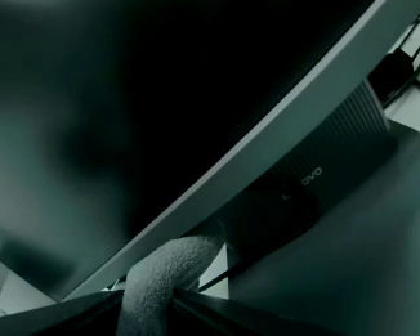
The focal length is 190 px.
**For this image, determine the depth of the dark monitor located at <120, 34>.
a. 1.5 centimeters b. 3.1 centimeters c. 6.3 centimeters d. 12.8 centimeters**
c

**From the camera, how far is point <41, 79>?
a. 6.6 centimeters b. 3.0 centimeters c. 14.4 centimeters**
a

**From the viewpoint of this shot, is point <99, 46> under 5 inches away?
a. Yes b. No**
a

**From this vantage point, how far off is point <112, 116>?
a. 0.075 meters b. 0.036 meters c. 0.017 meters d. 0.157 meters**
a

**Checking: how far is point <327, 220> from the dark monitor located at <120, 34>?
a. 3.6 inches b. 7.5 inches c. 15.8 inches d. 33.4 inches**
b

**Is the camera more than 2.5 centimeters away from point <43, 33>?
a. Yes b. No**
a

